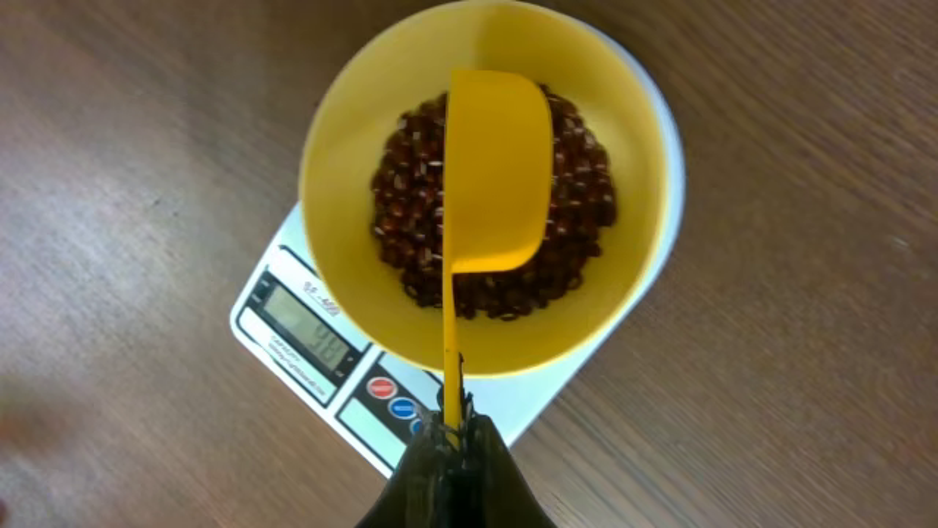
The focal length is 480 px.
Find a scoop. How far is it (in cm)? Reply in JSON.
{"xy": [500, 138], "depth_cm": 14.1}
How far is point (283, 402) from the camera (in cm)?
26.5
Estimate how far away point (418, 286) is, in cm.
19.2
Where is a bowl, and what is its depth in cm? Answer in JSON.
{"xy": [516, 37], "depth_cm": 15.6}
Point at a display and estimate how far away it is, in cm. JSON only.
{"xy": [295, 317], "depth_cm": 24.1}
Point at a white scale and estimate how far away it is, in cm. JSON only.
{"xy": [362, 389], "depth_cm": 23.5}
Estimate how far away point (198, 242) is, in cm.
27.3
